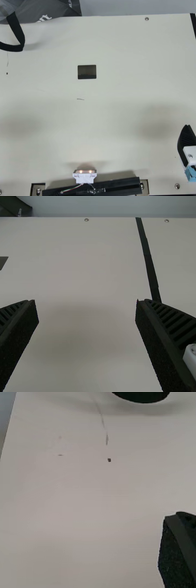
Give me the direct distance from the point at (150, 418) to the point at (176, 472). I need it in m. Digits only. 0.097
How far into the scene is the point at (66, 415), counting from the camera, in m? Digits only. 0.453
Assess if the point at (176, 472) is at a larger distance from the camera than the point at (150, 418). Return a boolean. false
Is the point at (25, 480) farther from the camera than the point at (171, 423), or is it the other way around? point at (171, 423)
